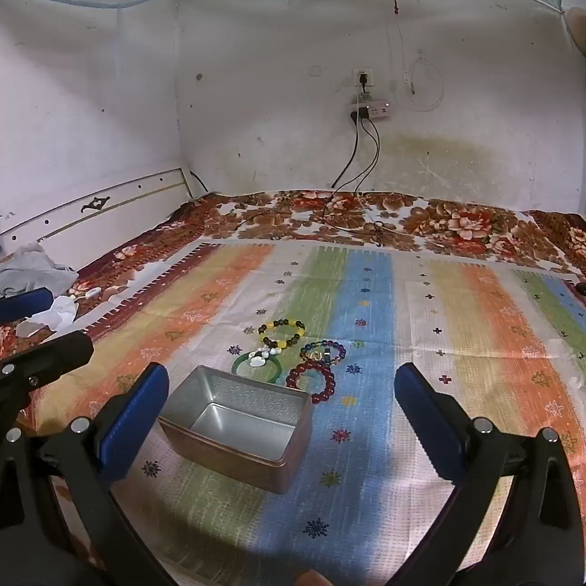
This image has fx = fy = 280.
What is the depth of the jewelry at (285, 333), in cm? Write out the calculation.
True span ≈ 7.7 cm
Edge pixels: (259, 338), (304, 330)
Span in pixels = √((304 − 259)² + (338 − 330)²) = 46 px
Depth = focal length × true span ÷ span in pixels = 280 × 7.7 ÷ 46 = 46.9 cm
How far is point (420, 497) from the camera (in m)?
0.194
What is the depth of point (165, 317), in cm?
53.2
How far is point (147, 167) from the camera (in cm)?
112.4
